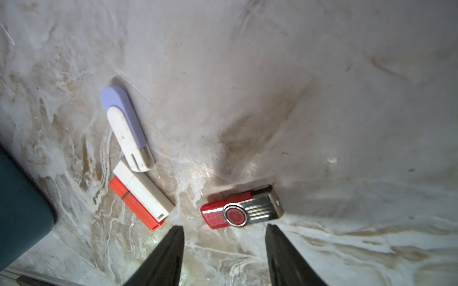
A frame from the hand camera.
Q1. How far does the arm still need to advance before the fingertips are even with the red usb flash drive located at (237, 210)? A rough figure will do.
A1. 1 centimeter.

